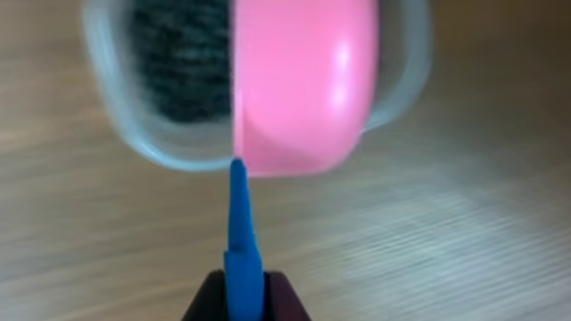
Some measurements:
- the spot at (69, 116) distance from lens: 26.4 cm.
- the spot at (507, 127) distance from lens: 36.3 cm.
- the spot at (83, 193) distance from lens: 28.0 cm.
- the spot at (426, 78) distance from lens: 33.0 cm.
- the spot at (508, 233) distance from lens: 39.3 cm.
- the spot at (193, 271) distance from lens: 31.8 cm.
